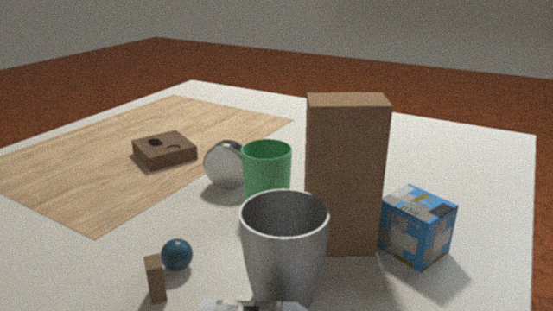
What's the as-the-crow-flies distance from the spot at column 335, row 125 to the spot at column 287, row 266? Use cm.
17
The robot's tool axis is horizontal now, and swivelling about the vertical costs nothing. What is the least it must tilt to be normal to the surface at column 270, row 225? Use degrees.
5
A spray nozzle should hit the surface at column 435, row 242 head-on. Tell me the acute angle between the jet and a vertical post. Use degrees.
90
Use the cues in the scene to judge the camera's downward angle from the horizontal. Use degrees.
25
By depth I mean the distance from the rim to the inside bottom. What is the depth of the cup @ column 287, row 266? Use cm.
11
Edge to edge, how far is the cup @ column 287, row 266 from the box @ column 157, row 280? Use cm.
9
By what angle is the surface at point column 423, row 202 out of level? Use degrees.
0
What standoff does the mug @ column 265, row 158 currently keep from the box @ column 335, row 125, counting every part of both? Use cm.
5
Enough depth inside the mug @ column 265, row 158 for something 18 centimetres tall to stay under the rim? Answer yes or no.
no
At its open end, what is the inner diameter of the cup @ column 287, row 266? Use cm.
9
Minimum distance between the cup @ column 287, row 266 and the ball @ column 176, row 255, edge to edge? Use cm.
9
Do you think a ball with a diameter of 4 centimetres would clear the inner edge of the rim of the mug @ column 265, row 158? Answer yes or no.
yes
